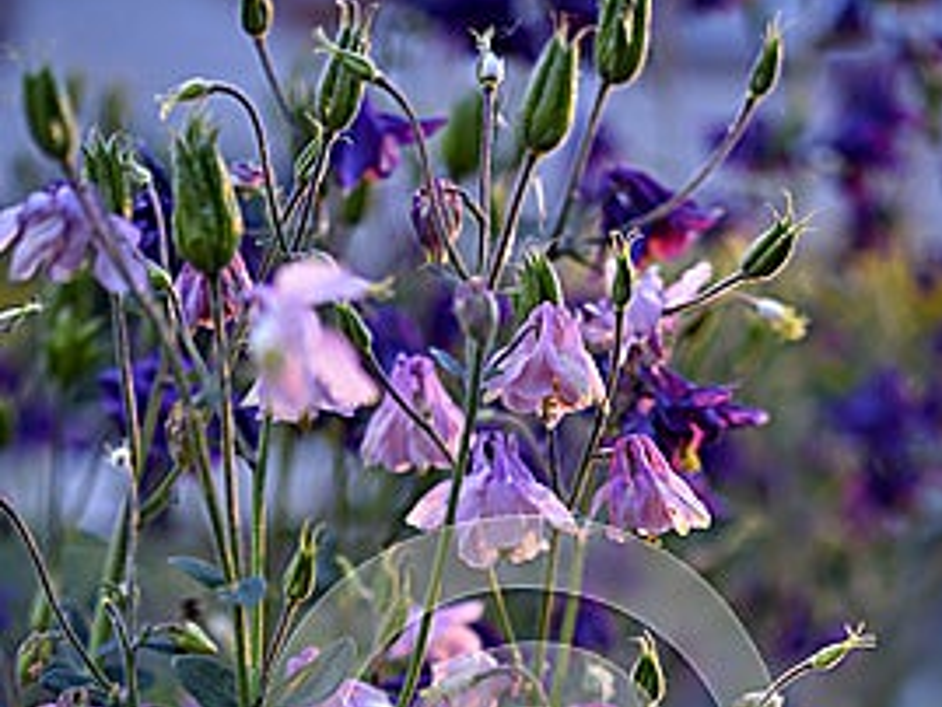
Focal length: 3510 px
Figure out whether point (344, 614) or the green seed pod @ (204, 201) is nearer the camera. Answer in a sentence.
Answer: When the green seed pod @ (204, 201) and point (344, 614) are compared by distance to the camera, the closer is the green seed pod @ (204, 201).
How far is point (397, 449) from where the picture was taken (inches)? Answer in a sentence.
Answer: Looking through the camera, point (397, 449) is about 27.4 inches away.
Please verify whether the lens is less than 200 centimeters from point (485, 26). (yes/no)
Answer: yes
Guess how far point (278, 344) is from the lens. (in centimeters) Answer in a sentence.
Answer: Measured from the camera, point (278, 344) is 57.5 centimeters away.
